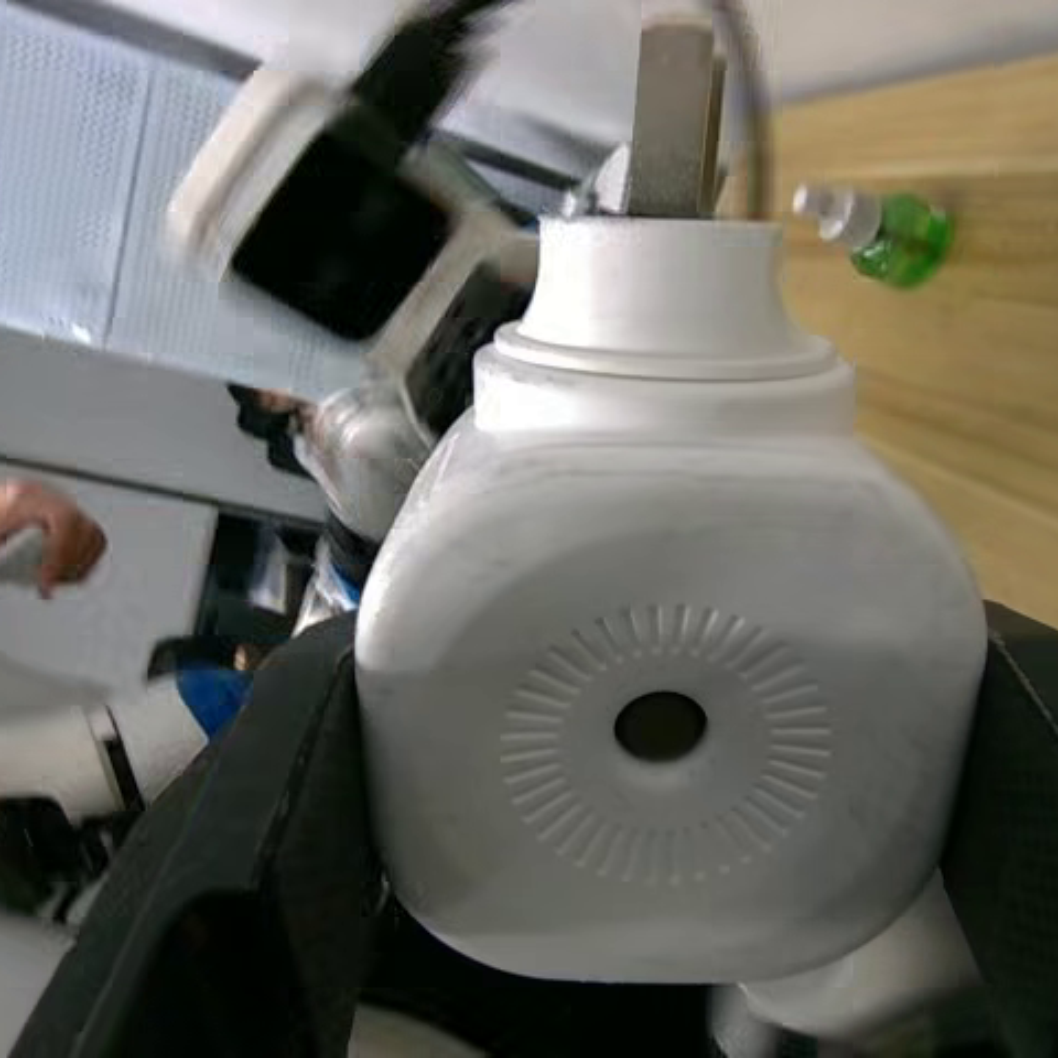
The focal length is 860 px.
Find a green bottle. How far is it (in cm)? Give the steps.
Pixel: (895, 236)
Opposite edges: (796, 198), (944, 257)
Span in pixels = sqrt((944 - 796)^2 + (257 - 198)^2) = 159 px
True span: about 8.1 cm
Depth = focal length * true span / span in pixels = 860 * 8.1 / 159 = 43.8 cm
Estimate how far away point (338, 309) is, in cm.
19.0
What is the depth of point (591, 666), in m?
0.07
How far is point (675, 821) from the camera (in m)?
0.08
